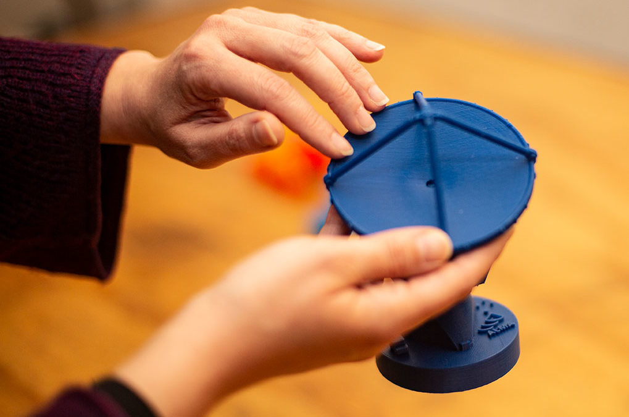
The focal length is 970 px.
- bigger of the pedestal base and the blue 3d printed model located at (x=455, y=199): the blue 3d printed model
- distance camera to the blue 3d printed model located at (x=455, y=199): 49.0 centimeters
